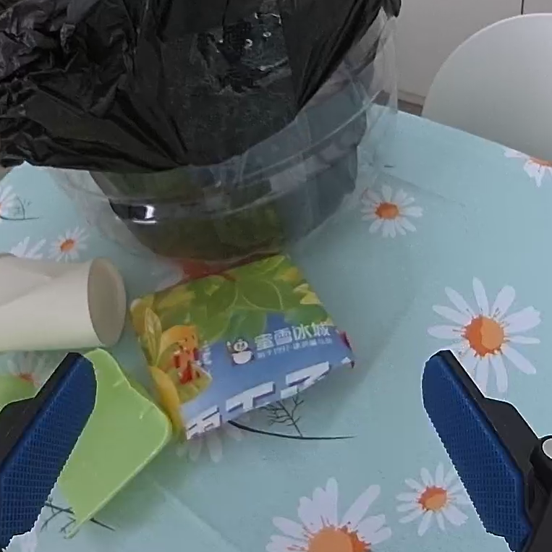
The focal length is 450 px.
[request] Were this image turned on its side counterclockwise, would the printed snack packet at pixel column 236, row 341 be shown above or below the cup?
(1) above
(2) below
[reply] (1)
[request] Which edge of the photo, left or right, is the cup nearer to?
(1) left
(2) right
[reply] (1)
